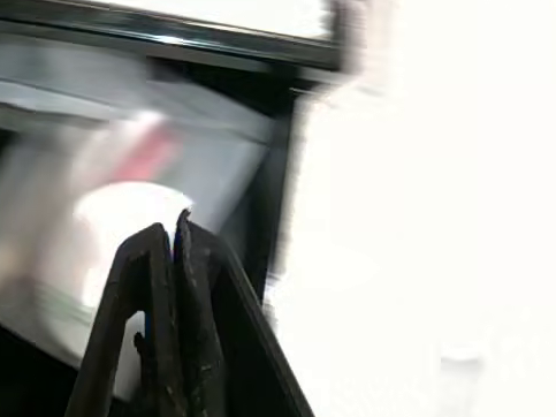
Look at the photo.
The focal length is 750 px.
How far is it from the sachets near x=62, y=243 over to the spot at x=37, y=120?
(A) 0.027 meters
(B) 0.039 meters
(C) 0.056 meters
B
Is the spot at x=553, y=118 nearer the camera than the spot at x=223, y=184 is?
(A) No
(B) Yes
A
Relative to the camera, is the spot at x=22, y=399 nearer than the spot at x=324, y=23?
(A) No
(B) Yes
A
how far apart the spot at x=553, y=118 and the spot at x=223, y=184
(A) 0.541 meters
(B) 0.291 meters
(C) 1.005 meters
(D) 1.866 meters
B
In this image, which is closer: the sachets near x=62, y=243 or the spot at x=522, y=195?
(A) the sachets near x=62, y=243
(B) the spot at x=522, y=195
A
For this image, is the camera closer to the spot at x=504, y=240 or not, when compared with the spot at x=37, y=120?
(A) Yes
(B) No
B
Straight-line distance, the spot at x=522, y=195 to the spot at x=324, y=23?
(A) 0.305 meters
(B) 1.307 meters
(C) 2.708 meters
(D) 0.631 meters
A
